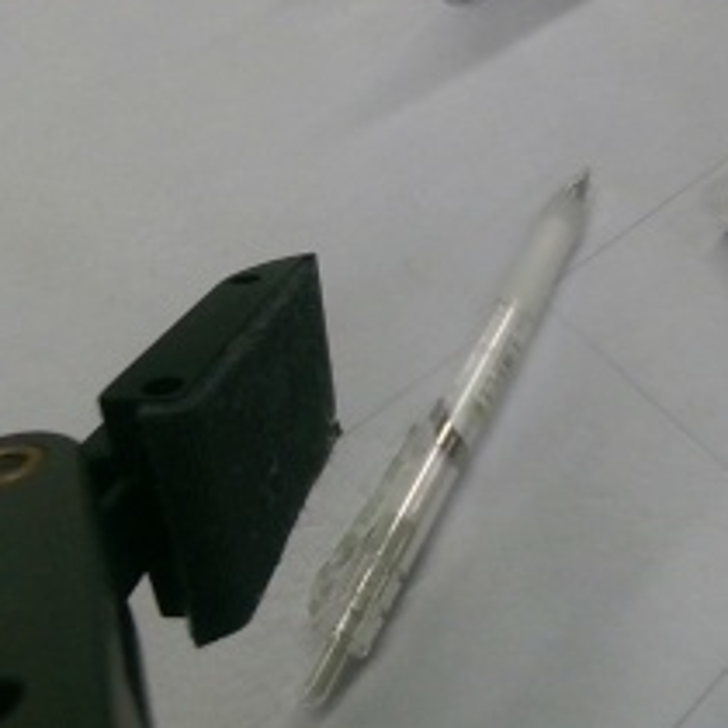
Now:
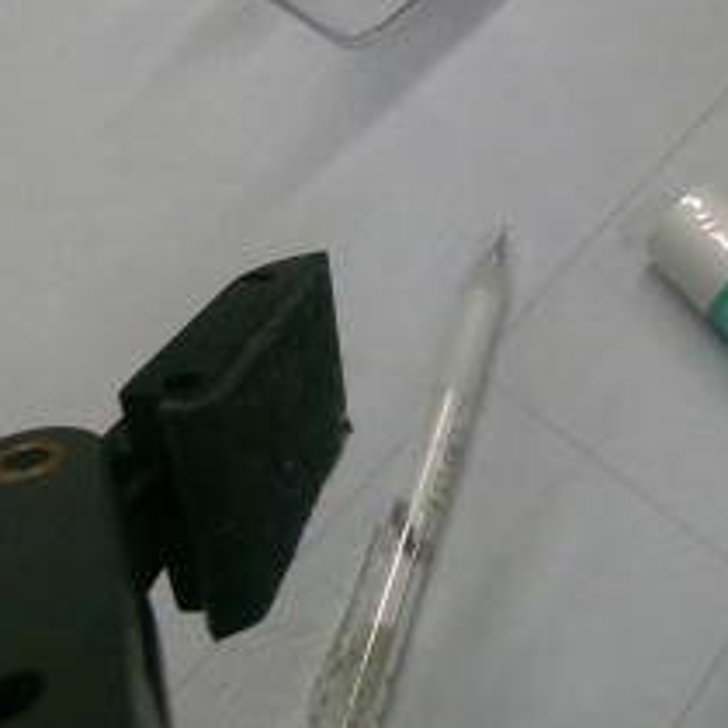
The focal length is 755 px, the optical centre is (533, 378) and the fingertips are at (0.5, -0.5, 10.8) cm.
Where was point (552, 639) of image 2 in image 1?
[585, 570]
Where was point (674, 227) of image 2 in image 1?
out of view
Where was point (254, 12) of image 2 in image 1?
out of view
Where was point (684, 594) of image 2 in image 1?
out of view
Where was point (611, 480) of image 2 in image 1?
[668, 422]
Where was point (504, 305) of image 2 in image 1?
[576, 241]
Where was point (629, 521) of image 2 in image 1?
[682, 466]
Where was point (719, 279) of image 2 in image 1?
out of view
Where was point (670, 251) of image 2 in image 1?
out of view
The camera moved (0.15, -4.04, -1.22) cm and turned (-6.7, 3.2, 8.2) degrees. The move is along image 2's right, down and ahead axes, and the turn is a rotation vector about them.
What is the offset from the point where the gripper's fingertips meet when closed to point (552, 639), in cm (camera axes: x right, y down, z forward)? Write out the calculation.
Same point in image 1: (585, 570)
Lens distortion: small
Corrected for the turn = (585, 570) rotated by (6.7, -3.2, -8.2) degrees = (562, 472)
Disparity in y = 472 - 639 = -167 px
Pixels from centre = 472 - 378 = 94 px
Depth = (focal length * move down - pixels from centre * move ahead) / disparity = (755 * (-4.04) - 94 * (-1.22)) / (-167) = (-3050.2 - (-114.68)) / (-167) = -2935.52 / (-167) = 17.6 cm
Right of the camera = (x - centre x) * depth / focal length = (552 - 533) * 17.6 / 755 = 0.4 cm
Down from the camera = (y - centre y) * depth / focal length = (639 - 378) * 17.6 / 755 = 6.1 cm
Offset = (right, down, depth) - fingertips = (0.4, 6.1, 17.6) - (0.5, -0.5, 10.8) = (-0.1, 6.6, 6.8) cm
Would the fingertips close on that exact spot? no
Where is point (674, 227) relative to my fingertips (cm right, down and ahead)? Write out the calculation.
Same point in image 1: out of view, so can't triangulate
Depth ~ 19.8 cm
Right of the camera = (x - centre x) * depth / focal length = (674 - 533) * 19.8 / 755 = 3.7 cm
Down from the camera = (y - centre y) * depth / focal length = (227 - 378) * 19.8 / 755 = -4.0 cm
Offset = (right, down, depth) - fingertips = (3.7, -4.0, 19.8) - (0.5, -0.5, 10.8) = (3.2, -3.5, 9.0) cm
Would the fingertips close on that exact spot? no
